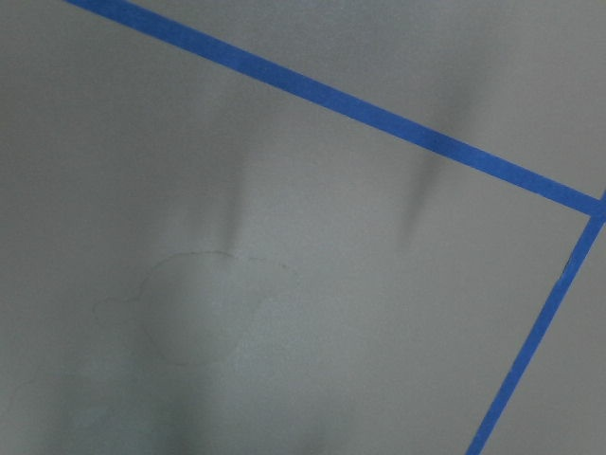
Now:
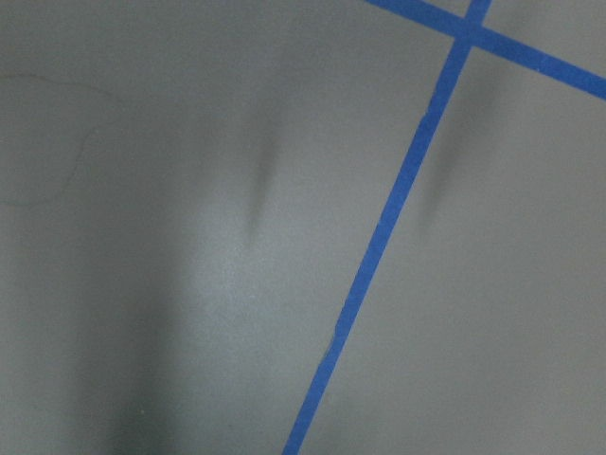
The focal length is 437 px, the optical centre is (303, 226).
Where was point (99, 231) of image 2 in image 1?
[263, 390]
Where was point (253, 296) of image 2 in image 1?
[392, 440]
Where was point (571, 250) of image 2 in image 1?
out of view
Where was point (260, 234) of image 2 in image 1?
[405, 388]
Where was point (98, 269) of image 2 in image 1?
[257, 422]
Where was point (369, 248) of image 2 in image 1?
[497, 396]
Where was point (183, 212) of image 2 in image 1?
[340, 372]
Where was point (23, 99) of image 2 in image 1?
[210, 280]
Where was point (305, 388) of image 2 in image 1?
out of view
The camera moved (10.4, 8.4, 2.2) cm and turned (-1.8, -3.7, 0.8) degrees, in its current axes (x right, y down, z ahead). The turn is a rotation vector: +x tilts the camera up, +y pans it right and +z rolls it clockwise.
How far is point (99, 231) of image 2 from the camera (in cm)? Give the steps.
Match in image 1: (263, 390)
Lens distortion: small
Corrected for the turn = (263, 390) rotated by (1.8, 3.7, -0.8) degrees = (294, 374)
Parallax in x = 294 - 99 = 195 px
Pixels from centre = 294 - 303 = -9 px
Depth = (focal length * move right - pixels from centre * move ahead) / parallax = (437 * 10.4 - (-9) * 2.2) / 195 = (4544.8 - (-19.8)) / 195 = 4564.6 / 195 = 23.4 cm
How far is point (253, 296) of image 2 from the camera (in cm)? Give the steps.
Match in image 1: (392, 440)
Lens distortion: small
Corrected for the turn = (392, 440) rotated by (1.8, 3.7, -0.8) degrees = (423, 425)
Parallax in x = 423 - 253 = 170 px
Pixels from centre = 423 - 303 = 120 px
Depth = (focal length * move right - pixels from centre * move ahead) / parallax = (437 * 10.4 - 120 * 2.2) / 170 = (4544.8 - 264) / 170 = 4280.8 / 170 = 25.2 cm
